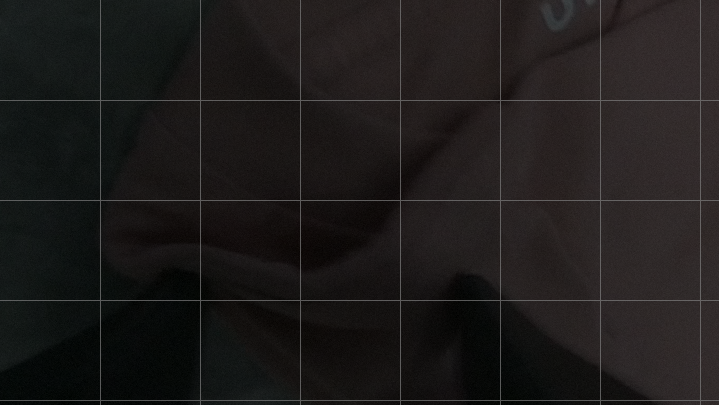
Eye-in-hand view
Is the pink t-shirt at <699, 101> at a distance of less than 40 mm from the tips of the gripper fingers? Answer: no
